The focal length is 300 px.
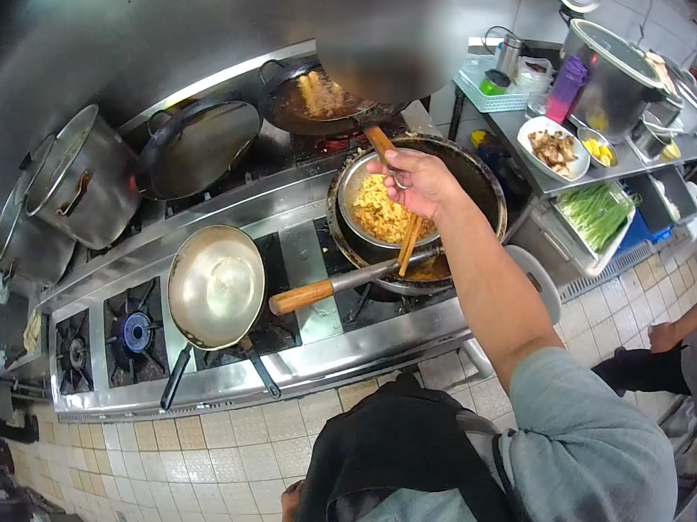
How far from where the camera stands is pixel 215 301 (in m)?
0.68

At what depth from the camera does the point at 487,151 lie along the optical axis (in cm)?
102.1

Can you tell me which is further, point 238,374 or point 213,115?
point 213,115

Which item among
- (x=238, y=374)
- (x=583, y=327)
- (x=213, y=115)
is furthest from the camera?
(x=583, y=327)

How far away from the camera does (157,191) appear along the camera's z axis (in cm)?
71.8

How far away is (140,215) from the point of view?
2.361 feet

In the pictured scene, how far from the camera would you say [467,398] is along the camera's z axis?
3.936 feet

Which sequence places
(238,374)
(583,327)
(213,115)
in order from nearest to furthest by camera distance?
(238,374)
(213,115)
(583,327)

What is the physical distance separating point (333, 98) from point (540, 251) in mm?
866

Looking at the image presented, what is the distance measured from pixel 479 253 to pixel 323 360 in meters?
0.45

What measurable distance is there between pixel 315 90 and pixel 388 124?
0.22 metres

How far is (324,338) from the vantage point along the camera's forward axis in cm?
66.6

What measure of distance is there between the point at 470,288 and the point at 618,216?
89.6 centimetres

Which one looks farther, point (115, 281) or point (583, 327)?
point (583, 327)

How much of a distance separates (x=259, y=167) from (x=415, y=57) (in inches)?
22.36

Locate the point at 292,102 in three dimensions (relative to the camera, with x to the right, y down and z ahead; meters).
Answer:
(-0.150, -0.411, 0.698)

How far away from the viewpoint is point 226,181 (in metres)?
0.72

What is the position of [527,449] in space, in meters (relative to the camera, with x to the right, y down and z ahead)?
(0.141, 0.151, 0.174)

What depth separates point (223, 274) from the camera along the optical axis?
0.69 meters

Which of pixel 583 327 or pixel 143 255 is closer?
pixel 143 255

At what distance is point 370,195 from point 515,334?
0.42 m

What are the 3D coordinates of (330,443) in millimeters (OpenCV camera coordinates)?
(-32, 281, 404)

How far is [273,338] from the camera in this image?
67.5 centimetres
